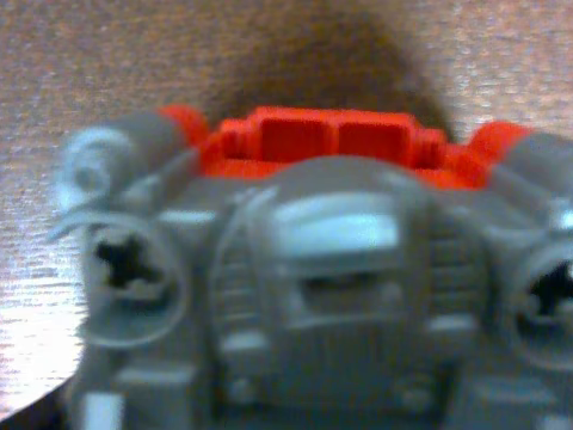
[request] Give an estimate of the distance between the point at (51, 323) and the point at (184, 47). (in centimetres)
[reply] 8.3
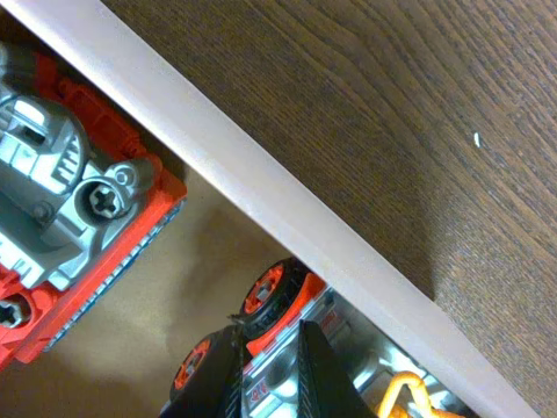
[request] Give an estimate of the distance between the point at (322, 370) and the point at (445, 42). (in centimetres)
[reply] 13.0
